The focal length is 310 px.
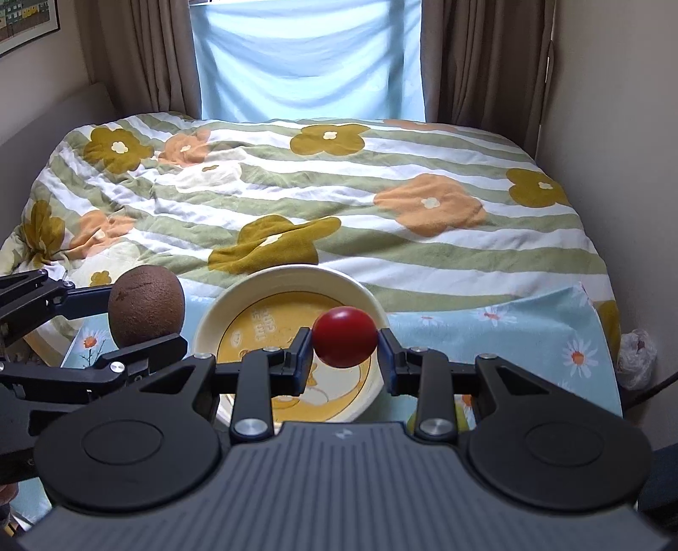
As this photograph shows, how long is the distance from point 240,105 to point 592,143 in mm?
1588

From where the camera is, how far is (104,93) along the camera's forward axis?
112.6cm

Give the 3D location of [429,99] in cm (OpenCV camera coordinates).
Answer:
(39.3, -72.8, 125.9)

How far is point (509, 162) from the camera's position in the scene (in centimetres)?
96.8

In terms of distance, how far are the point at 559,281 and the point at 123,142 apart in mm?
1542

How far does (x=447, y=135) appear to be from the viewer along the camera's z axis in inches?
41.91

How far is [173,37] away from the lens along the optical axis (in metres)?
1.053

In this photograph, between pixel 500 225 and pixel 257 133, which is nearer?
pixel 500 225

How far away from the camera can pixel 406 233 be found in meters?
0.701

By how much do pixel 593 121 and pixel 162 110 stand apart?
1.884 metres

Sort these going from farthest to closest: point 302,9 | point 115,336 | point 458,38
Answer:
point 302,9
point 458,38
point 115,336

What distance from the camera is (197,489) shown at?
38 mm

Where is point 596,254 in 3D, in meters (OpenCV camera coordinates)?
(0.629, -0.015, 0.595)

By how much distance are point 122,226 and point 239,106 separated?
37.44 inches

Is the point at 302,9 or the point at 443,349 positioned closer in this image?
the point at 443,349

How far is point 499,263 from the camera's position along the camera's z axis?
0.630m

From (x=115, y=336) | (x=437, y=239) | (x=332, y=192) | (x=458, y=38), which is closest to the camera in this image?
(x=115, y=336)

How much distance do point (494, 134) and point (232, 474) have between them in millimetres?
1437

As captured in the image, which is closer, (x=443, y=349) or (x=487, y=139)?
(x=443, y=349)

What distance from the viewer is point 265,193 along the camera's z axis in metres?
0.871

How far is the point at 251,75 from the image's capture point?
4.344ft

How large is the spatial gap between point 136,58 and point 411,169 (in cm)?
140.6

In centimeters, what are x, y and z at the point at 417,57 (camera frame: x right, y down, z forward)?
(35.3, -94.5, 122.5)
